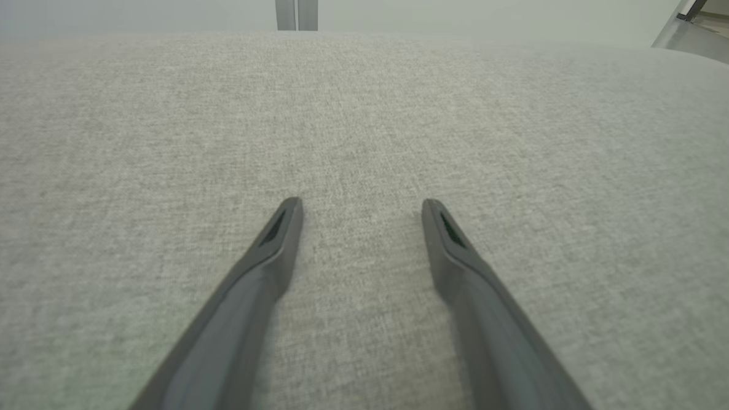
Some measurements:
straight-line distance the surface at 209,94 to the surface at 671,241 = 20.4 centimetres.
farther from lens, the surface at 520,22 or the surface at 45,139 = The surface at 520,22.
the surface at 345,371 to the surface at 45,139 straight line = 14.7 centimetres.
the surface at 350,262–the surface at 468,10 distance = 69.8 centimetres.
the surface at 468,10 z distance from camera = 60.3 centimetres.
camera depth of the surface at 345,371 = 7.2 centimetres.
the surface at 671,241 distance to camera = 11.0 centimetres.
